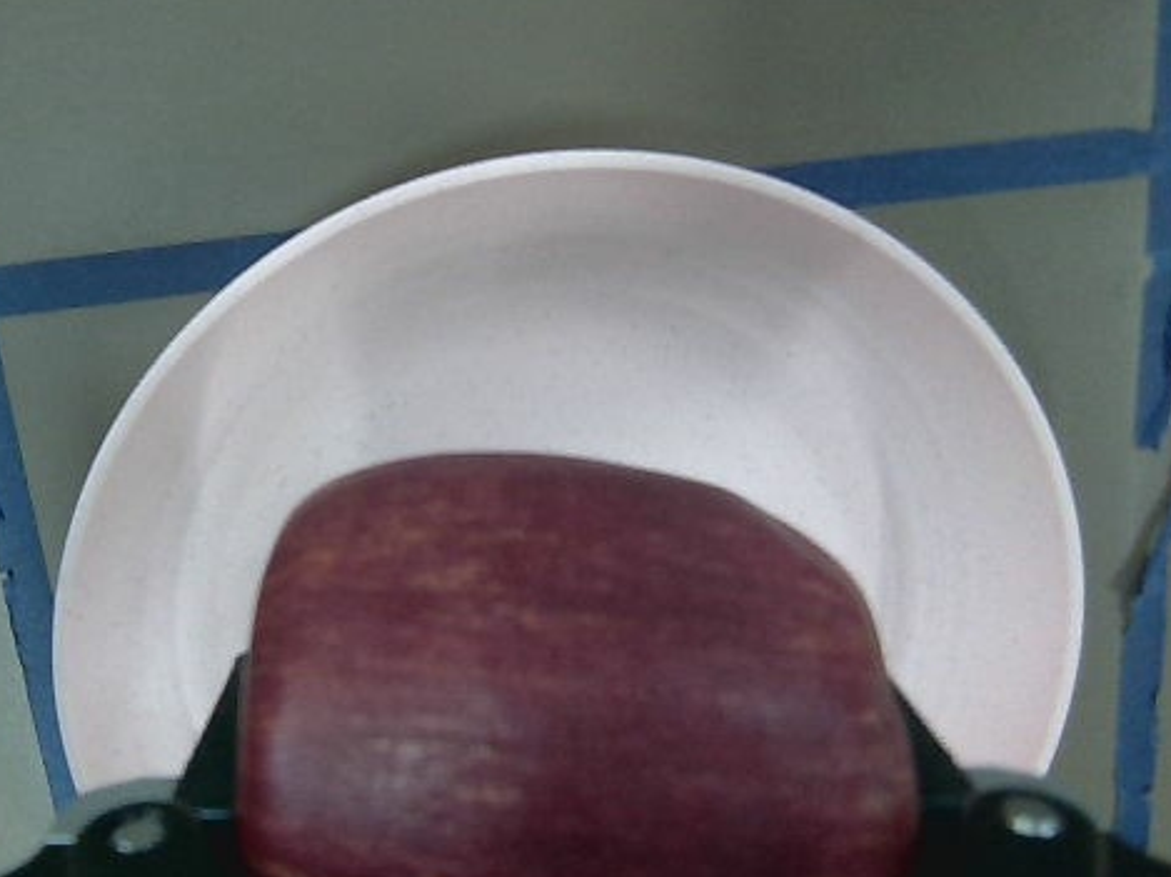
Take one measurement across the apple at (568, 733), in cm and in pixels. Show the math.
Physical size: about 6.7 cm
Edge pixels: (240, 733), (907, 733)
Size in pixels = 907 - 240 = 667 px
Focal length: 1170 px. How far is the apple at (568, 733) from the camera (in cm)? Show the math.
Distance from the camera = focal length * physical size / size in pixels = 1170 * 6.7 / 667 = 11.8 cm
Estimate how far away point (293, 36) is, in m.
0.22
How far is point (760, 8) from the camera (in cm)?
22.0
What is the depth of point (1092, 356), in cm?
24.3
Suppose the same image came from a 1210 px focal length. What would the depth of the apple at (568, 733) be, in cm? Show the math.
Distance from the camera = focal length * physical size / size in pixels = 1210 * 6.7 / 667 = 12.2 cm
